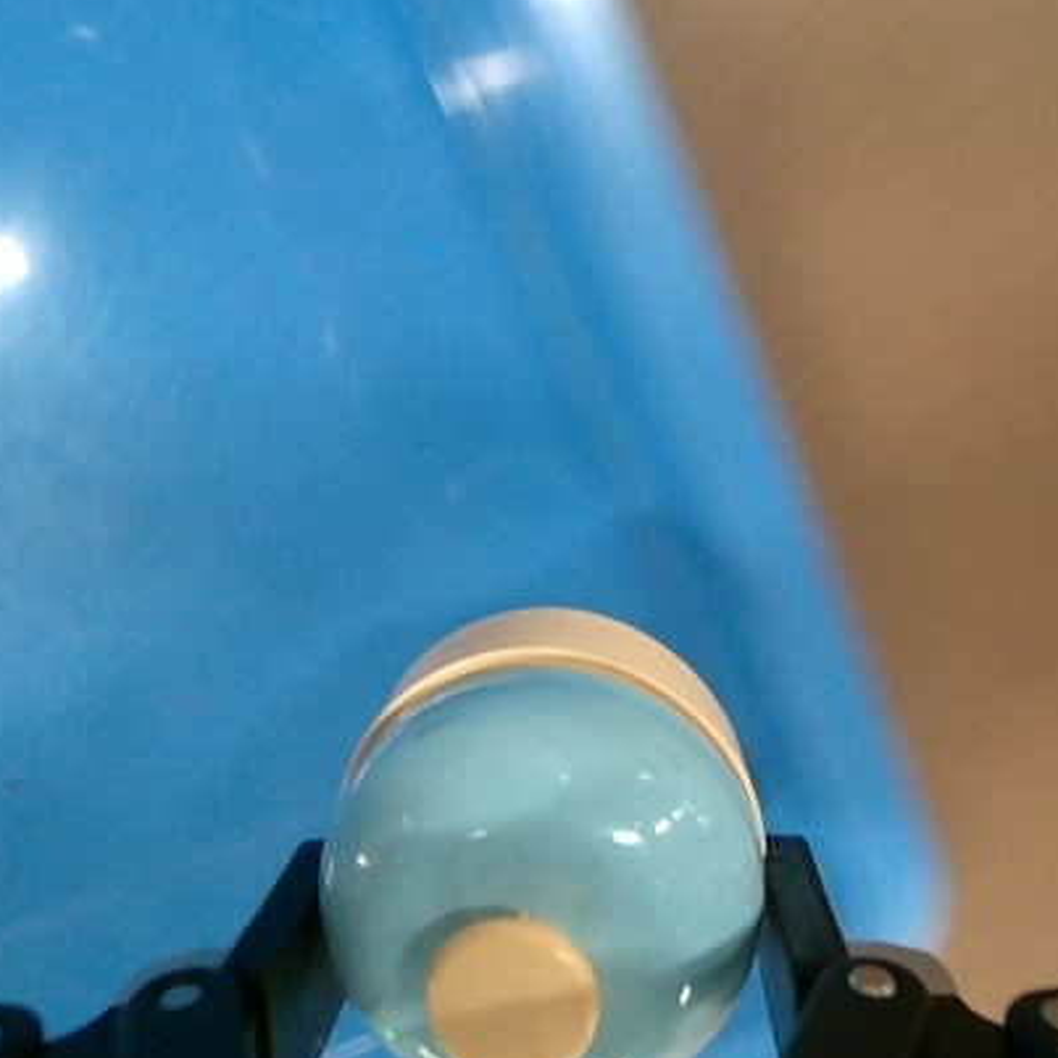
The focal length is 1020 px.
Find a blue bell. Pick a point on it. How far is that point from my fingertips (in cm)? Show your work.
Where the fingertips would meet: at (552, 880), depth ≈ 16.4 cm
Blue bell: at (540, 888), depth ≈ 11.7 cm
Ahead = object depth - fingertip depth = 11.7 - 16.4 = -4.7 cm
Right of the fingertips ≈ 0.2 cm
Down from the fingertips ≈ -1.6 cm
Total distance = √(ahead² + right² + down²) = √((-4.7)² + 0.2² + (-1.6)²) = 5.0 cm
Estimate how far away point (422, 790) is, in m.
0.122
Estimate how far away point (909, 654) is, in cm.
20.7
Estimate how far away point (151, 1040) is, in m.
0.104
